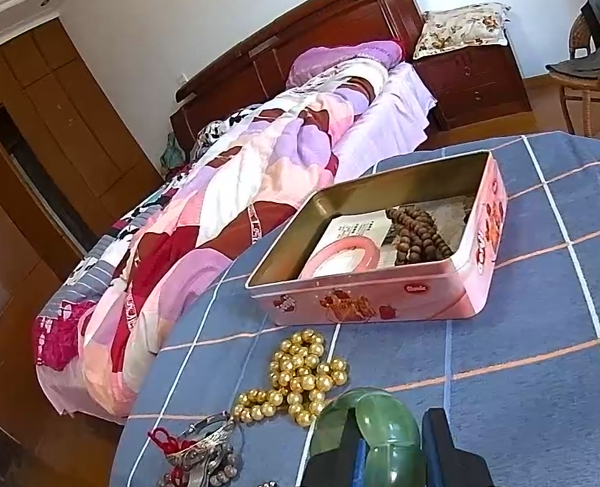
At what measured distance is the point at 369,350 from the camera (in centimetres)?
26.3

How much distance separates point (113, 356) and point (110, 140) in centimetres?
303.3

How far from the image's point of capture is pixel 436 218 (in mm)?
342

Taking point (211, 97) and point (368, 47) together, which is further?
point (211, 97)

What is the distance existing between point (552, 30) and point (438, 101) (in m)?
0.847

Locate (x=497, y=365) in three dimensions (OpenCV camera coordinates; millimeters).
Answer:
(107, 65, 192)

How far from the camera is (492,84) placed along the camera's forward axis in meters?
1.797

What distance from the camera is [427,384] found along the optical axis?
0.692ft

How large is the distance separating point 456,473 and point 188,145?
3248mm

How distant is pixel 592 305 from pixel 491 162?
0.145 m

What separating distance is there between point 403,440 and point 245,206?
0.917 meters

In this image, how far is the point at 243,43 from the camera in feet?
8.244

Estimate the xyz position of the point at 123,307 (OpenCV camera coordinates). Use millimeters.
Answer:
(-465, 142, 964)

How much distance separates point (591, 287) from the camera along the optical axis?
189mm

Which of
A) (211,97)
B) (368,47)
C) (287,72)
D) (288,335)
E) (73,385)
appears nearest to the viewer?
(288,335)

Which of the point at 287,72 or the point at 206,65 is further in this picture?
the point at 206,65

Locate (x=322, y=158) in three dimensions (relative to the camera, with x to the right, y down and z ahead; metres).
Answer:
(0.053, -0.225, 1.044)

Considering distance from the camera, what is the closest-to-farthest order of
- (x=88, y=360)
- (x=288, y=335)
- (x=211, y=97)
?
(x=288, y=335)
(x=88, y=360)
(x=211, y=97)

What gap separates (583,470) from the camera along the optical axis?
0.379ft

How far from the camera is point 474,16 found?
1714 millimetres

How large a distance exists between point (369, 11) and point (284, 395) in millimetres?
2277

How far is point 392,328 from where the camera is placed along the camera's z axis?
26.6 centimetres

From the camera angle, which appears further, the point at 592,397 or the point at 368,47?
the point at 368,47
